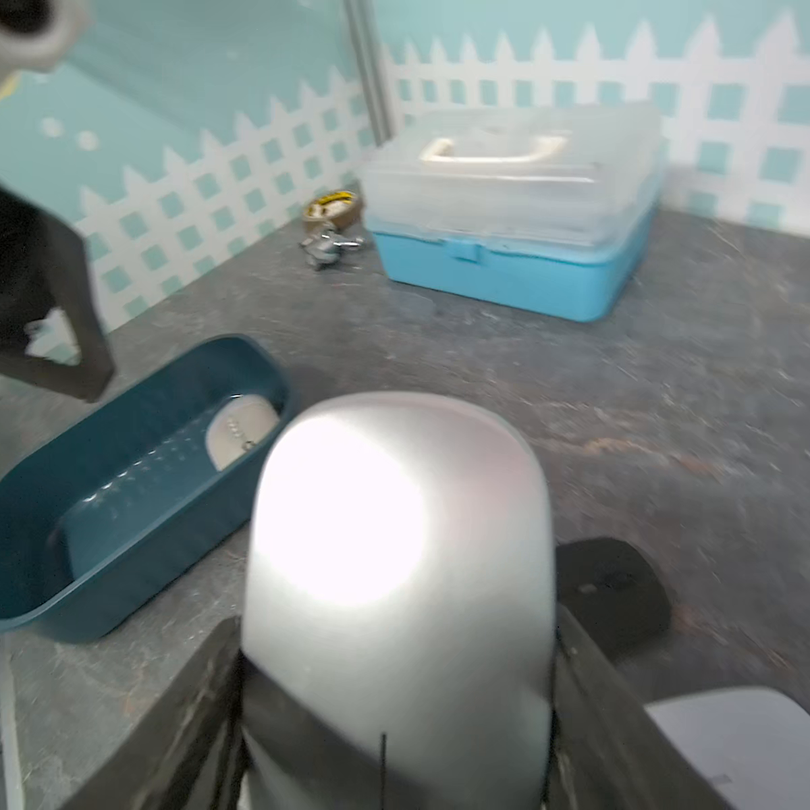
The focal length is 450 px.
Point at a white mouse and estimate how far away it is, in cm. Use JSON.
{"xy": [401, 614], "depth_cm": 7.3}
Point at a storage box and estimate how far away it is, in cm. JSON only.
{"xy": [509, 209], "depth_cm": 38.2}
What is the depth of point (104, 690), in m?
0.295
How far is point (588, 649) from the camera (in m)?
0.082
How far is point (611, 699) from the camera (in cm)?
7.0
